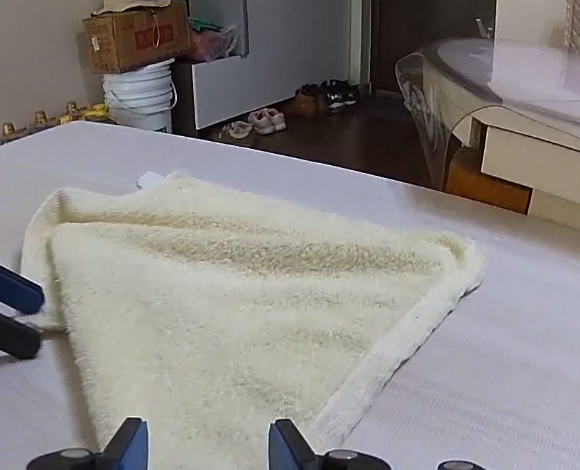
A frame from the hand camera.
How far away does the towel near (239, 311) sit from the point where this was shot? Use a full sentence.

In this image, the depth of the towel near (239, 311) is roughly 28.2 cm.

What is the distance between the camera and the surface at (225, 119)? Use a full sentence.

The range from the camera to the surface at (225, 119) is 253.2 cm.

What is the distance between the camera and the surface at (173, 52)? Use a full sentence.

From the lens, the surface at (173, 52) is about 216.4 cm away.

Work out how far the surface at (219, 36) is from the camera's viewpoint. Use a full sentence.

In camera coordinates, the surface at (219, 36) has a depth of 233.3 cm.

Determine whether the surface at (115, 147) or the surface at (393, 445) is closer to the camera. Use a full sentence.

Weighing the surface at (115, 147) against the surface at (393, 445) for camera distance, the nearer is the surface at (393, 445).

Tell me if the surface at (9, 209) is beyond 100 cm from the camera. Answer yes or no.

No.

